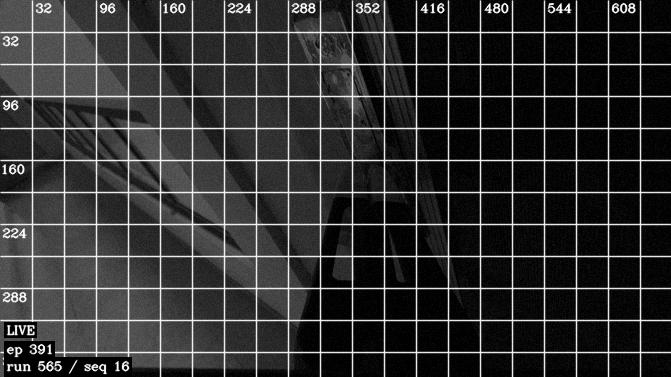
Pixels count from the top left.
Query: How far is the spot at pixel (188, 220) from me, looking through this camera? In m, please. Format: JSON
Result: {"answer_m": 1.91}
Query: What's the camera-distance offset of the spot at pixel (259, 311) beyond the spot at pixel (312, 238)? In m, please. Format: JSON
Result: {"answer_m": 1.10}
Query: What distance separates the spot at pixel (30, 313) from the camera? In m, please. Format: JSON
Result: {"answer_m": 2.68}
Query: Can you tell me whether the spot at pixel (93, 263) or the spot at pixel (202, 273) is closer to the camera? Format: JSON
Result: {"answer": "spot at pixel (202, 273)"}
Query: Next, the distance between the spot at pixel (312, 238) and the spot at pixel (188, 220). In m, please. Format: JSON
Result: {"answer_m": 1.33}
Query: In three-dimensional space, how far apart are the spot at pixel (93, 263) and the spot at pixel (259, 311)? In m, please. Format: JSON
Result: {"answer_m": 1.90}
